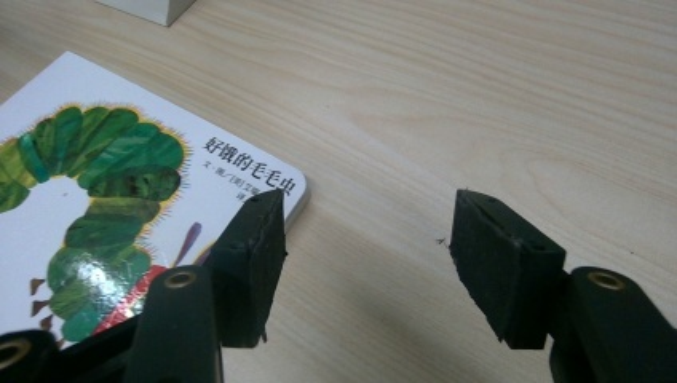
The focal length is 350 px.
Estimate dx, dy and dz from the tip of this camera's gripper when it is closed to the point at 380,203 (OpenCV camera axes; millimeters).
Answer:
(11, -1, 50)

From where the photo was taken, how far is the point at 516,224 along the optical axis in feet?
0.254

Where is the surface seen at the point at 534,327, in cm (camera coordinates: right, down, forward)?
(4.1, 2.9, 7.2)

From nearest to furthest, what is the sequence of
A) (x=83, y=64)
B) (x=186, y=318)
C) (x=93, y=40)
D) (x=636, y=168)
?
1. (x=186, y=318)
2. (x=636, y=168)
3. (x=83, y=64)
4. (x=93, y=40)

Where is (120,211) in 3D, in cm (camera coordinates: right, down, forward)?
(-9.9, 0.9, 15.7)

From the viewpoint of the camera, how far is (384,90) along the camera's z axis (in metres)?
0.192

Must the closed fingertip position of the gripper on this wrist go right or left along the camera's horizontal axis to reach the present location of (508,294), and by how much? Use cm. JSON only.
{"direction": "right", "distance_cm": 2.7}

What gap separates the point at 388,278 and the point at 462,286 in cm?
3.0

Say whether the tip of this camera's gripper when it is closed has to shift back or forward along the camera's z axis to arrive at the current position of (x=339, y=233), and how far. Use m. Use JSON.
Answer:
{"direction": "forward", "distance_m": 0.046}

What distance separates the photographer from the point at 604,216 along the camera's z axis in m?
0.149

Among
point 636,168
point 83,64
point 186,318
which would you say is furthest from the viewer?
point 83,64

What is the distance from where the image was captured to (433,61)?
0.648 ft

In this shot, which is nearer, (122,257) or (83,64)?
(122,257)

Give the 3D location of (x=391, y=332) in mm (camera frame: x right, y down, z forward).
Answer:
(21, 56, 137)

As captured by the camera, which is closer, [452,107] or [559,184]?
[559,184]

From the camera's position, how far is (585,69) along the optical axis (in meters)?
0.184

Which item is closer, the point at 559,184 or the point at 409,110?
the point at 559,184

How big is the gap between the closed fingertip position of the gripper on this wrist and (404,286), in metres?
0.050

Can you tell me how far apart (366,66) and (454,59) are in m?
0.050

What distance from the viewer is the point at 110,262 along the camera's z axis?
0.147 m

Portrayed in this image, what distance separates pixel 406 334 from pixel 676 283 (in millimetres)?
107

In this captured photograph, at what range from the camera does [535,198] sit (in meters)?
0.156

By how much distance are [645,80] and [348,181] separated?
16.1cm

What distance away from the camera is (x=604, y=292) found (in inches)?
2.43

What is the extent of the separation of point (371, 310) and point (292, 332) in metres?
0.033

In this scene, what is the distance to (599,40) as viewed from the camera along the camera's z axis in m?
0.192

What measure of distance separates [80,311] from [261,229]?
0.372 feet
